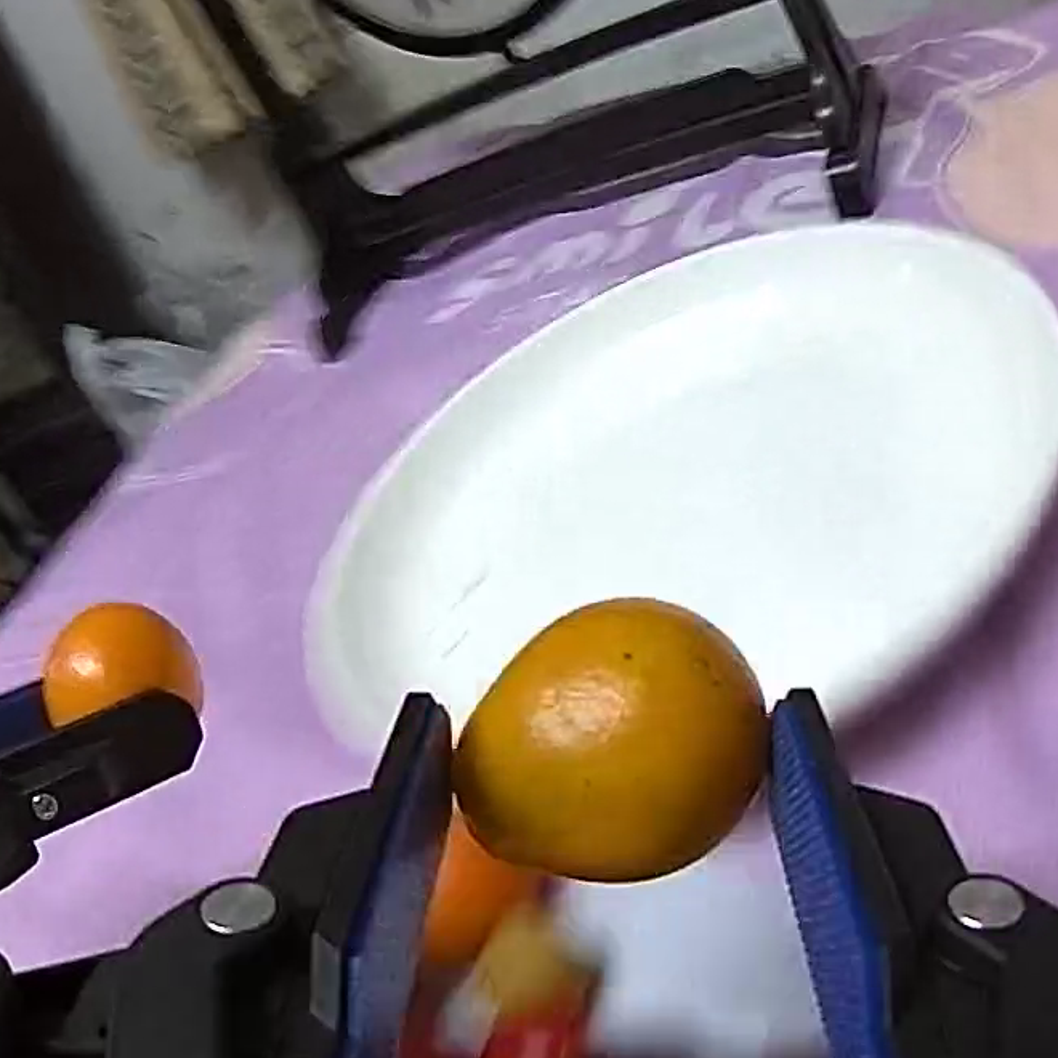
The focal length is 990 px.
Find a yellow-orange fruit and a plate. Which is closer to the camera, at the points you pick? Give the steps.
Yellow-orange fruit: pixel (609, 739), depth ~ 10.7 cm
Plate: pixel (710, 451), depth ~ 34.3 cm
Depths: 10.7 < 34.3
Closer to the camera: yellow-orange fruit
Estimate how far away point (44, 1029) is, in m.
0.062
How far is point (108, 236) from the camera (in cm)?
153.4
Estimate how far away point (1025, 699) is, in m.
0.217
